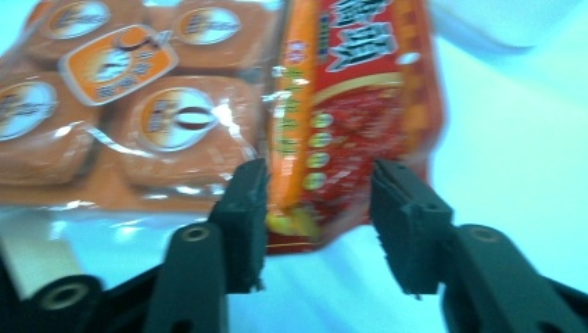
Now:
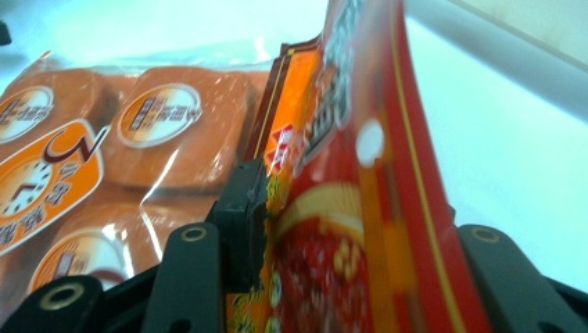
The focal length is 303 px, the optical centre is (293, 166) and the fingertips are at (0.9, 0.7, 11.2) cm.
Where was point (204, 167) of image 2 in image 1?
[250, 57]
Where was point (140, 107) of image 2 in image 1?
[190, 20]
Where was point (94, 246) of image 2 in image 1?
[183, 96]
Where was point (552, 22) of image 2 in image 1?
out of view
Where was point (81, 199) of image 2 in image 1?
[163, 71]
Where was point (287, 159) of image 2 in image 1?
[306, 59]
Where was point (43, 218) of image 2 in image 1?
[138, 82]
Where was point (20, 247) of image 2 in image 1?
[123, 97]
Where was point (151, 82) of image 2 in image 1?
[193, 5]
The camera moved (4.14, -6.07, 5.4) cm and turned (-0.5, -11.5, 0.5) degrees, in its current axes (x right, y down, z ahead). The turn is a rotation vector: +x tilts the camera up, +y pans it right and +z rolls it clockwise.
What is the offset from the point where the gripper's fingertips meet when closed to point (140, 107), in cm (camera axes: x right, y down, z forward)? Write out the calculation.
In image 1: (190, 20)
Lens distortion: small
With the camera's turn undone = (190, 20) rotated by (0.5, 11.5, -0.5) degrees = (253, 24)
Shift in x = 253 - 140 = 113 px
Pixels from centre = 253 - 293 = -40 px
Depth = (focal length * move right - pixels from centre * move ahead) / shift = (303 * 4.14 - (-40) * 5.4) / 113 = (1254.42 - (-216)) / 113 = 1470.42 / 113 = 13.0 cm
Right of the camera = (x - centre x) * depth / focal length = (140 - 293) * 13.0 / 303 = -6.6 cm
Down from the camera = (y - centre y) * depth / focal length = (107 - 166) * 13.0 / 303 = -2.5 cm
Offset = (right, down, depth) - fingertips = (-6.6, -2.5, 13.0) - (0.9, 0.7, 11.2) = (-7.5, -3.2, 1.8) cm
Between the fingers? no
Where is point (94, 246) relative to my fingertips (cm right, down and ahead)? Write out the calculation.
In image 1: (183, 96)
Lens distortion: small
With the camera's turn undone = (183, 96) rotated by (0.5, 11.5, -0.5) degrees = (247, 97)
Shift in x = 247 - 94 = 153 px
Pixels from centre = 247 - 293 = -46 px
Depth = (focal length * move right - pixels from centre * move ahead) / shift = (303 * 4.14 - (-46) * 5.4) / 153 = (1254.42 - (-248.4)) / 153 = 1502.82 / 153 = 9.8 cm
Right of the camera = (x - centre x) * depth / focal length = (94 - 293) * 9.8 / 303 = -6.4 cm
Down from the camera = (y - centre y) * depth / focal length = (246 - 166) * 9.8 / 303 = 2.6 cm
Offset = (right, down, depth) - fingertips = (-6.4, 2.6, 9.8) - (0.9, 0.7, 11.2) = (-7.3, 1.9, -1.4) cm
Between the fingers? no
